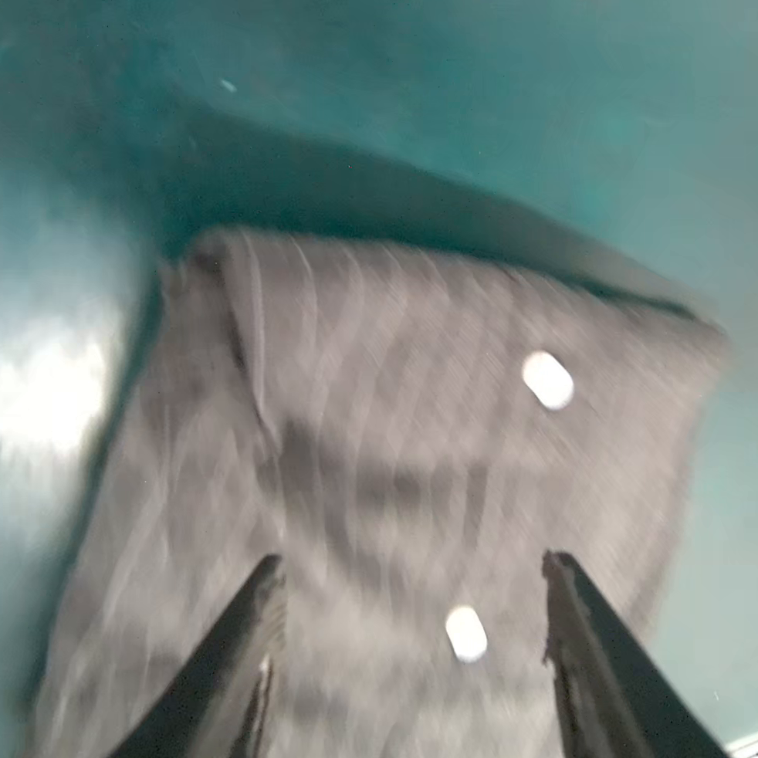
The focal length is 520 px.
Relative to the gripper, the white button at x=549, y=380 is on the right.
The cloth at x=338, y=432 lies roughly 5.5 cm from the fingertips.
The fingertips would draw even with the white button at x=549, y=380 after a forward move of 7.6 cm.
